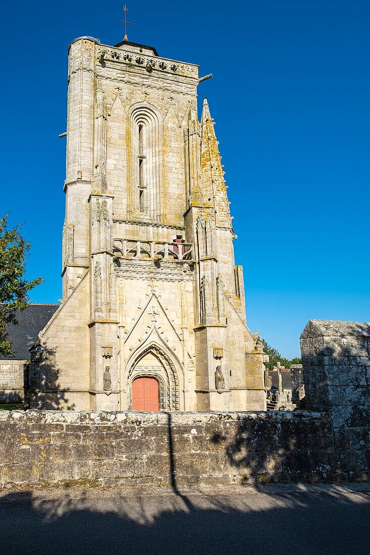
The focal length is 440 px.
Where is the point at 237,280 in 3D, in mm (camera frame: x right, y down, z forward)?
(2438, 152, 20344)

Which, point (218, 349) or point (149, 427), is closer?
point (149, 427)

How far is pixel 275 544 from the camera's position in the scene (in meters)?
4.12

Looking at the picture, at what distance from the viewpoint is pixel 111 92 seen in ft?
68.9

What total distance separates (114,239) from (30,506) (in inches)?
579

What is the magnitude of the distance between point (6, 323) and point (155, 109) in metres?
15.4

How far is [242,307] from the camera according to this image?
65.6 ft

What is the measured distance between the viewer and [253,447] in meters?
5.71

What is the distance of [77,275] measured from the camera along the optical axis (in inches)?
700

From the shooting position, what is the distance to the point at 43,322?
105ft

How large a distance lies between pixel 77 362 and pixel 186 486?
38.6ft

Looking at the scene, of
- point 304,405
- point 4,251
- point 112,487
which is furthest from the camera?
point 4,251

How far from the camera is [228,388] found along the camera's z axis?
1725 cm

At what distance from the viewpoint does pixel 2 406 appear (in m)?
25.7

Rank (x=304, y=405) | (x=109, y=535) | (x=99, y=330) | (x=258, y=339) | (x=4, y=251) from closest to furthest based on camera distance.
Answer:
(x=109, y=535)
(x=304, y=405)
(x=4, y=251)
(x=99, y=330)
(x=258, y=339)

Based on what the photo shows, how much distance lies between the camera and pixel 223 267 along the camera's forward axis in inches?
785

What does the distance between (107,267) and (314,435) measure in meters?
12.1

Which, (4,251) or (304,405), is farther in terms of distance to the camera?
(4,251)

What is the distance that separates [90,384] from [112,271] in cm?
433

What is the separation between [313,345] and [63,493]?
3779 millimetres

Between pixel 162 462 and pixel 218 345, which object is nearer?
pixel 162 462

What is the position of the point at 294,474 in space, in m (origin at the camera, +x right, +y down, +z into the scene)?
(1.44, 2.59, 5.77)

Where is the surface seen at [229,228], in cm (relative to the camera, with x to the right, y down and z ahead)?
(208, -231, 2053)
